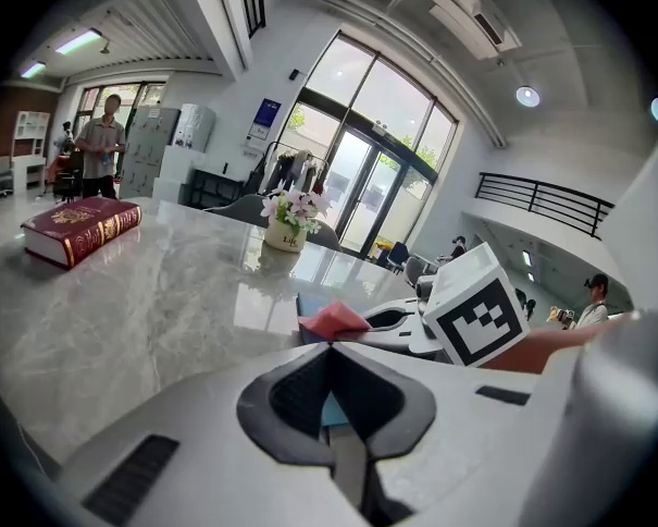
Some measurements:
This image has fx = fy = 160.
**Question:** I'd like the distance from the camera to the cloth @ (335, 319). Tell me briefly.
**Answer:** The cloth @ (335, 319) appears at a camera distance of 0.2 m.

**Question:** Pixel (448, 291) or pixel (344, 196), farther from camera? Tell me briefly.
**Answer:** When pixel (448, 291) and pixel (344, 196) are compared by camera distance, the farther is pixel (344, 196).

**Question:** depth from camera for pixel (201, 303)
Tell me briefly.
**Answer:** The depth of pixel (201, 303) is 0.2 m.

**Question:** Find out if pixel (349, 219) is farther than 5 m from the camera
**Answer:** no

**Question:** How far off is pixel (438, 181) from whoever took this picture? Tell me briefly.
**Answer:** Relative to the camera, pixel (438, 181) sits at a depth of 3.1 m.

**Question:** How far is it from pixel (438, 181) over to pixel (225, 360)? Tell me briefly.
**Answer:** Pixel (225, 360) lies at a distance from pixel (438, 181) of about 4.5 m.

